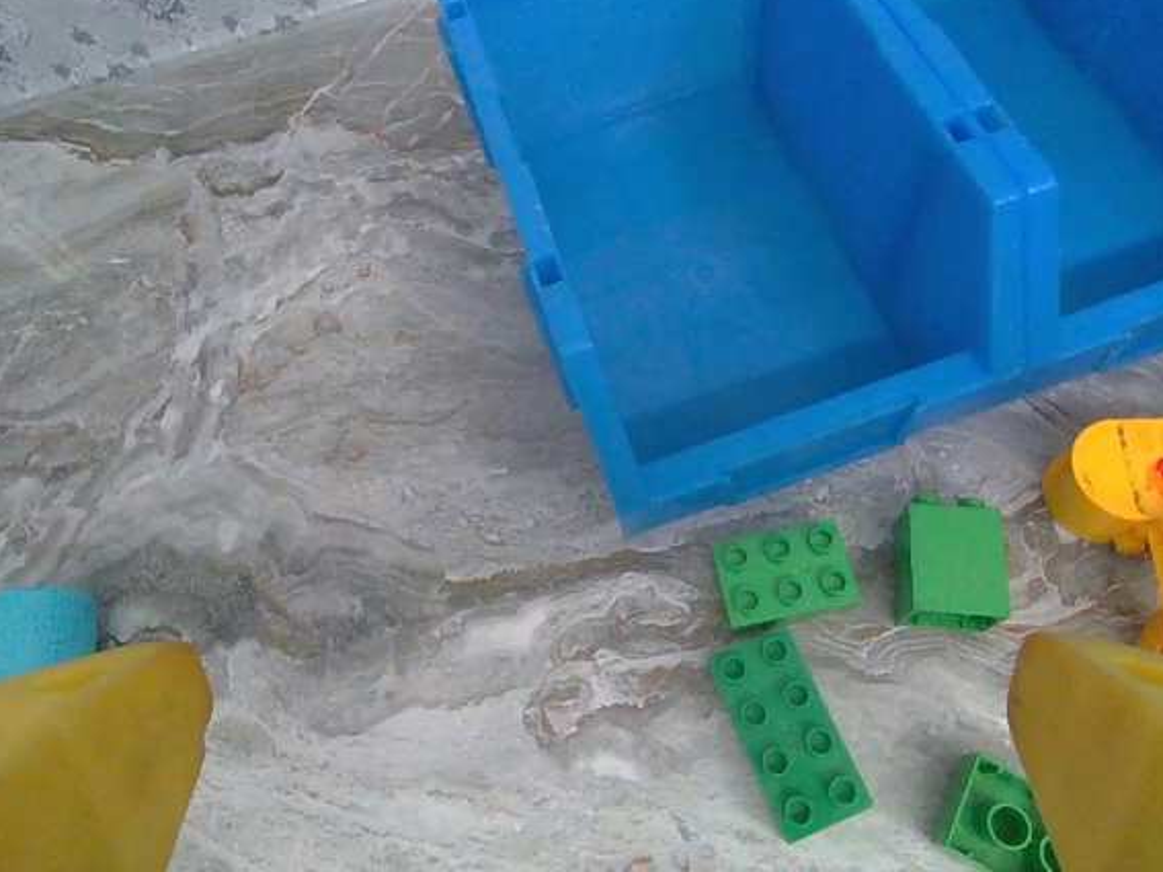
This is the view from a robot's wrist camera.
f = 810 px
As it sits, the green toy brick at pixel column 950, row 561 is 3.2 cm tall.
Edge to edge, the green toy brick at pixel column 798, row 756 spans 3.2 cm.
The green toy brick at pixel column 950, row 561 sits 27.9 cm from the camera.
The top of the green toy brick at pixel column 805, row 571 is 2.4 cm above the work surface.
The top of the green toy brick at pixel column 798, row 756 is 2.4 cm above the work surface.
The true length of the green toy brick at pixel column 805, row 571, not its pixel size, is 4.8 cm.
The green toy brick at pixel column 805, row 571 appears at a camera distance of 29.6 cm.
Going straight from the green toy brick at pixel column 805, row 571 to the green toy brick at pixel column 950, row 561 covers 5.0 cm.
